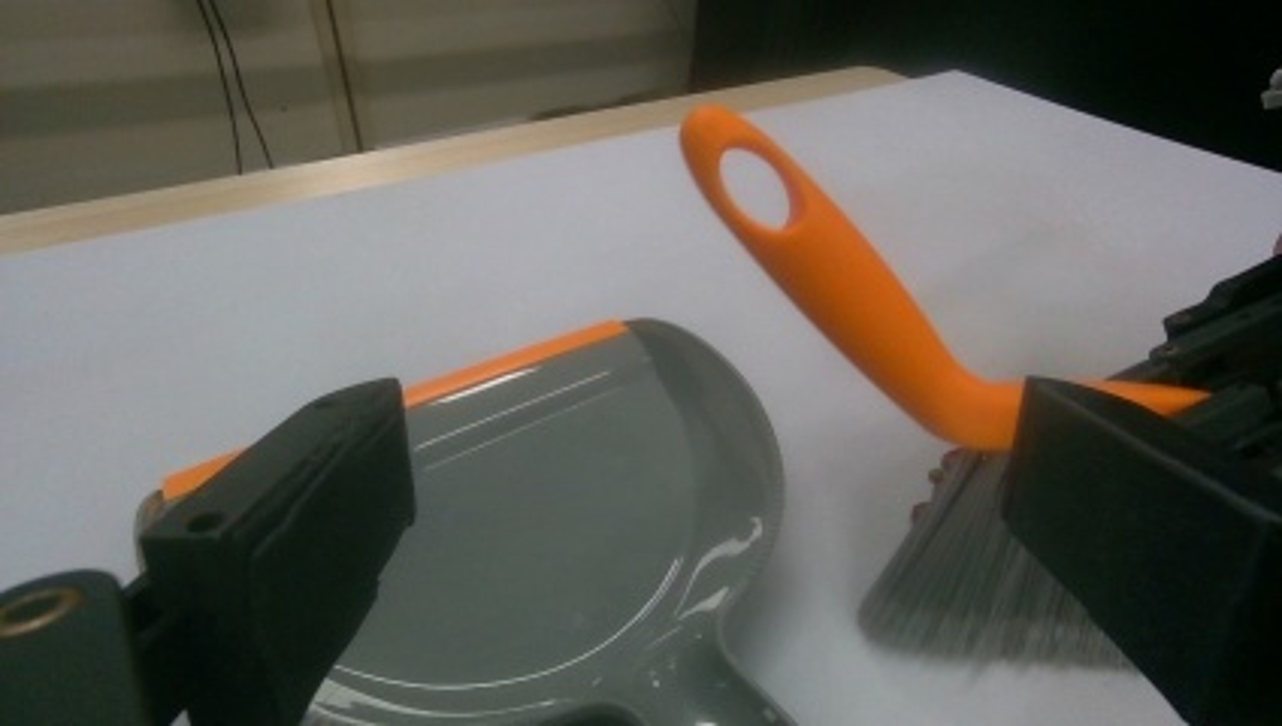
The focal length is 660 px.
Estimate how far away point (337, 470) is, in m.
0.07
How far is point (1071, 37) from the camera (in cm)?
87.0
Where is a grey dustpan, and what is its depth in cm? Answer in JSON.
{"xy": [582, 555], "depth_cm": 20.1}
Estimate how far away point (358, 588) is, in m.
0.07
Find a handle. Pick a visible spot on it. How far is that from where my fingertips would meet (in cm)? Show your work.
Where the fingertips would meet: pixel (697, 406), depth ~ 11.4 cm
Handle: pixel (820, 261), depth ~ 15.6 cm
Ahead = object depth - fingertip depth = 15.6 - 11.4 = 4.2 cm
Right of the fingertips ~ 3.3 cm
Down from the fingertips ~ -3.2 cm
Total distance = sqrt(ahead**2 + right**2 + down**2) = sqrt(4.2**2 + 3.3**2 + (-3.2)**2) = 6.2 cm
